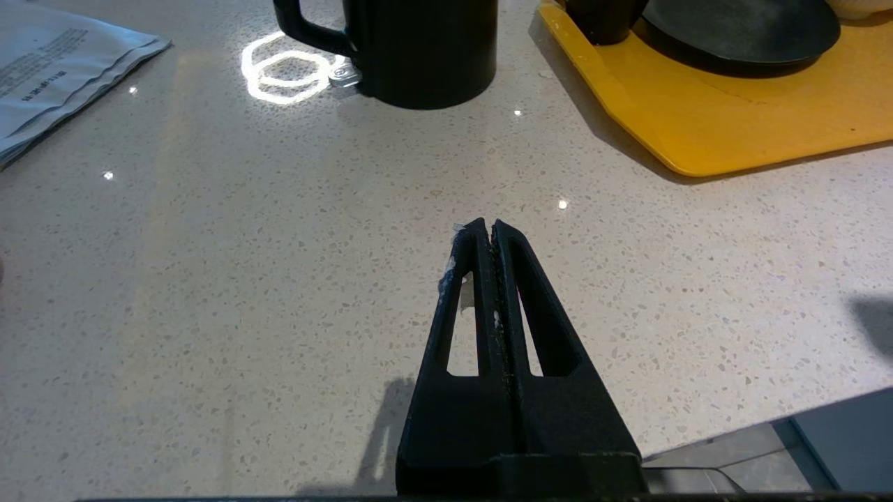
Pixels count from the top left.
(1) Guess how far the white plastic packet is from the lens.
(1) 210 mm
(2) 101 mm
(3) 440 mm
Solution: (3)
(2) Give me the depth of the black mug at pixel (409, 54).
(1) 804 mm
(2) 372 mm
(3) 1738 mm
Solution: (2)
